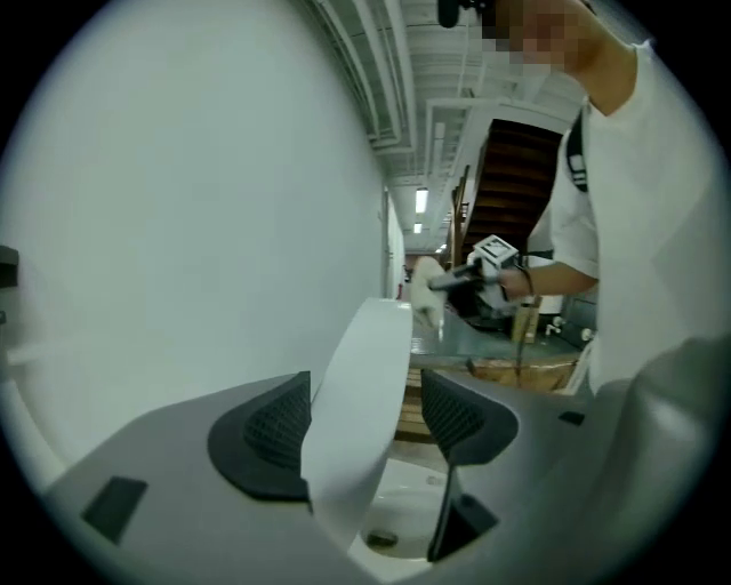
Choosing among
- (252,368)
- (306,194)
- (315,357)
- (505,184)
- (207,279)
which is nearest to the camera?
(207,279)

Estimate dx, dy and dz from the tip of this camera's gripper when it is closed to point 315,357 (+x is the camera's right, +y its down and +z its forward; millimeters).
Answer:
(-257, 265, 684)

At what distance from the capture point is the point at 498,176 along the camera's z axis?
2.093m

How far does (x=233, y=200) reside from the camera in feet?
1.150

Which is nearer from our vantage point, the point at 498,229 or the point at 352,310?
the point at 352,310

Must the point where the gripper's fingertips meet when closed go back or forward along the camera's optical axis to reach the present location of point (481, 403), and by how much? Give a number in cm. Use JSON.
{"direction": "back", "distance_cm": 6.3}

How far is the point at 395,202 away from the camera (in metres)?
3.548

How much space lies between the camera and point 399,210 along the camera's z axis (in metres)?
3.794

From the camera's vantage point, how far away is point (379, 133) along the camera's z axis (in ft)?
4.791

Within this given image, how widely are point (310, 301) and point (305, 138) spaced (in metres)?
0.730

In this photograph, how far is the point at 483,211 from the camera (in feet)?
9.062

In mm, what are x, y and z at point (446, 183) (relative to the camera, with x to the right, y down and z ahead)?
(1390, -1910, 2585)

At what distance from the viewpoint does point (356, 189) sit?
4.181 ft

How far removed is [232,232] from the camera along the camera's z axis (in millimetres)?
364

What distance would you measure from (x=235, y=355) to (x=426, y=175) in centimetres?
316.7

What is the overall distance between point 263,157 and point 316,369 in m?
0.902

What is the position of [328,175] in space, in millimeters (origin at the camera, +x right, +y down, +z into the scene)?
(-208, -630, 817)

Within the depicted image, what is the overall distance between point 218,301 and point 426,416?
0.472 m

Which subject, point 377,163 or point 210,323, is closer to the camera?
point 210,323

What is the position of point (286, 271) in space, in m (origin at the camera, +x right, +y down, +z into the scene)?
(-0.289, -0.074, 0.583)

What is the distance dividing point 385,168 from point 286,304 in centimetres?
273.2

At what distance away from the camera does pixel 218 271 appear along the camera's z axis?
1.114ft

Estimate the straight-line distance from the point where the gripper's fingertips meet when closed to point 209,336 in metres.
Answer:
0.431

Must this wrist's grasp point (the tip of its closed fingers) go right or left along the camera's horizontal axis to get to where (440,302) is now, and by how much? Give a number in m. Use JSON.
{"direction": "right", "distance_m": 0.143}

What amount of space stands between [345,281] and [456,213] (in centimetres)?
283.9

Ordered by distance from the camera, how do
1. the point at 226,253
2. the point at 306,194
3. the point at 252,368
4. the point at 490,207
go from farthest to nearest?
1. the point at 490,207
2. the point at 306,194
3. the point at 252,368
4. the point at 226,253

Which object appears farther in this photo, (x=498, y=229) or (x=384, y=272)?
(x=498, y=229)
